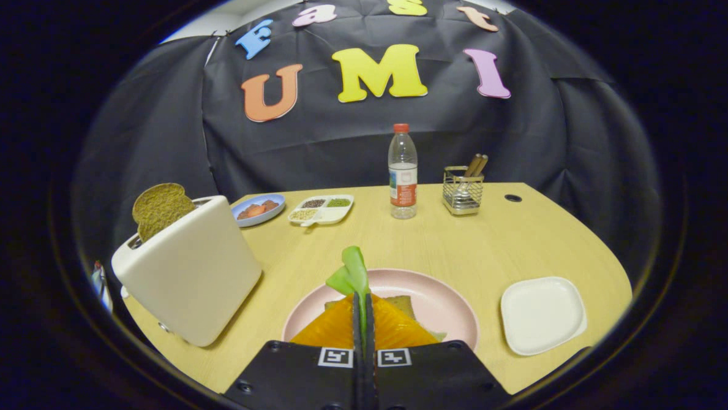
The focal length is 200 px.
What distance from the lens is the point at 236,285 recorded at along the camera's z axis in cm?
21.4

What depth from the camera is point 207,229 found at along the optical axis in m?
0.181

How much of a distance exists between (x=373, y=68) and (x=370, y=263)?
78.9 cm

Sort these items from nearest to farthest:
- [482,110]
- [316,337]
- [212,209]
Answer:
[316,337], [212,209], [482,110]

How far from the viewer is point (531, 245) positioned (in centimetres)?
27.4

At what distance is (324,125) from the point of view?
0.717 meters

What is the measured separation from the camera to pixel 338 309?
11.3 centimetres

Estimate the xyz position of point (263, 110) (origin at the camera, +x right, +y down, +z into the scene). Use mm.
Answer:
(-447, -480, 691)

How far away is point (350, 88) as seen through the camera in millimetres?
646

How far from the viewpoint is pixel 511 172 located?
68.0 cm

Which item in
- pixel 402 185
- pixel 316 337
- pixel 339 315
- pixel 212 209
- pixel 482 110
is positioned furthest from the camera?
pixel 482 110

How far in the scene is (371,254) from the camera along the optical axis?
33.9 cm

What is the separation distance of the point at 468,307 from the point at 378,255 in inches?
7.50

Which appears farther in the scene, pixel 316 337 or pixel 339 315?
pixel 339 315

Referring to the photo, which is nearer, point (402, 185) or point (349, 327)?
point (349, 327)

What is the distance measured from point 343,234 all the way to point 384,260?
130 mm

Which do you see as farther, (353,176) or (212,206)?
(353,176)

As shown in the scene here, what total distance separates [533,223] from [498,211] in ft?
0.357

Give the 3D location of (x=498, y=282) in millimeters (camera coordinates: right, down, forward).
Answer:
(200, 132, 222)

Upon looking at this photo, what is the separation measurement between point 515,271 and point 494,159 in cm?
64.4

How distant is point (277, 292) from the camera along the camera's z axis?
260 millimetres

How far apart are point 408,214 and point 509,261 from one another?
0.840 feet

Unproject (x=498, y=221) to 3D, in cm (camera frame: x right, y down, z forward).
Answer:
(31.4, 4.3, 38.1)
